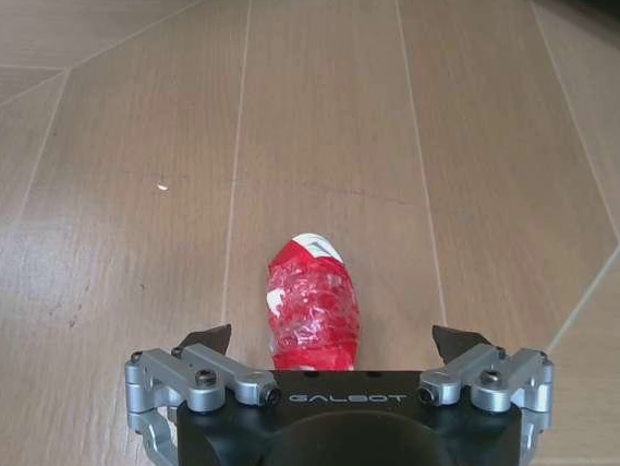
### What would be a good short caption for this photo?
Gripper above an item on a wooden floor

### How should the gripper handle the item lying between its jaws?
Close the jaws gently on both sides of it so it isn't crushed or torn.

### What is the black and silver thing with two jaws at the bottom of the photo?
A robot gripper

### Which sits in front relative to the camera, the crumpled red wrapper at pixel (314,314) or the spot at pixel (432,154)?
The crumpled red wrapper at pixel (314,314)

